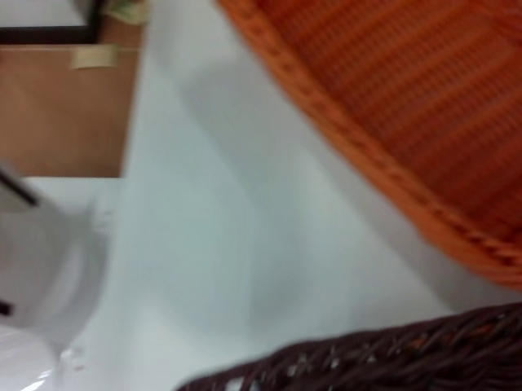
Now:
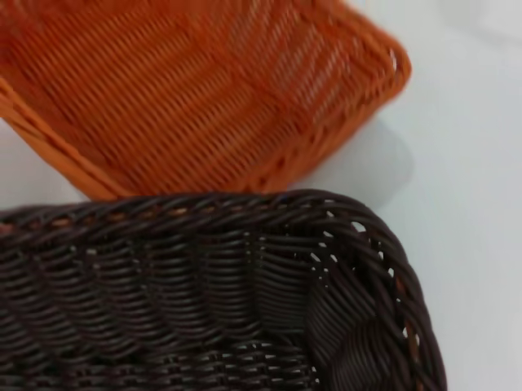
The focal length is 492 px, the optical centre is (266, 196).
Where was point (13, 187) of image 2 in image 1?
[257, 123]
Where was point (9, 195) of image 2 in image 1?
[253, 131]
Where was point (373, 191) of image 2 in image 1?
out of view
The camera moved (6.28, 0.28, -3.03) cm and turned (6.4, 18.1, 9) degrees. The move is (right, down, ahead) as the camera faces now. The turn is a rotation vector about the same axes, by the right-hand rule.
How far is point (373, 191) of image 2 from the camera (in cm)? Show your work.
In image 1: out of view, so can't triangulate
Depth: about 38.3 cm
